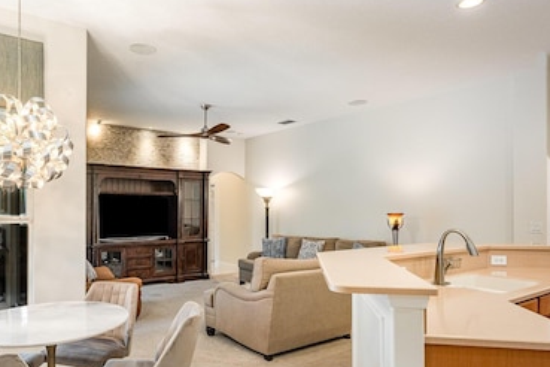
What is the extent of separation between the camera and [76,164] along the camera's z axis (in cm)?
322

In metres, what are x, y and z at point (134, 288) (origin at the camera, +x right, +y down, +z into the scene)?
(-0.97, 0.73, 2.72)

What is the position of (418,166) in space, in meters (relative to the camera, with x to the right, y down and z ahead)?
(1.89, -0.21, 5.97)

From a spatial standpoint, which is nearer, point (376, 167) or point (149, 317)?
point (149, 317)

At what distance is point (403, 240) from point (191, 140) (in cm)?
422

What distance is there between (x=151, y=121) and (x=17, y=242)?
4.13 m

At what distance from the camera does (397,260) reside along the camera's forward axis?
276 centimetres

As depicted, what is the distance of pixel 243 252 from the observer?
30.0ft

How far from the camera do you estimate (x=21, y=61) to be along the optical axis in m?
2.98

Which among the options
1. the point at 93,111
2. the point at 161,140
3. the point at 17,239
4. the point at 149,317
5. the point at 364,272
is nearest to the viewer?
the point at 364,272

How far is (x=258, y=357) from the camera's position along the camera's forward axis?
3736 millimetres

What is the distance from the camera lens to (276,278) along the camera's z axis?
12.0 ft

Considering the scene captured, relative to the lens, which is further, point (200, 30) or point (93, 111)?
point (93, 111)

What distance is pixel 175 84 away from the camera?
4.98m

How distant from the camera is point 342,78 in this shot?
16.3ft

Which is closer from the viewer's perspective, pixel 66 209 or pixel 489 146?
pixel 66 209

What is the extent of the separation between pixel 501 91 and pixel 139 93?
14.2 ft

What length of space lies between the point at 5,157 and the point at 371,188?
5.26 meters

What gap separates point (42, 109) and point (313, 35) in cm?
237

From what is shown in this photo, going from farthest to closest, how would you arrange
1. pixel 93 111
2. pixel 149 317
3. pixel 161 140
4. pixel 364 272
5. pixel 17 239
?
pixel 161 140, pixel 93 111, pixel 149 317, pixel 17 239, pixel 364 272

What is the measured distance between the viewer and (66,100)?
3216 mm

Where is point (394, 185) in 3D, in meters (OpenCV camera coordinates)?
(1.65, 0.05, 6.23)

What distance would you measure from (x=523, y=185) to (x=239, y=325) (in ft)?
10.9
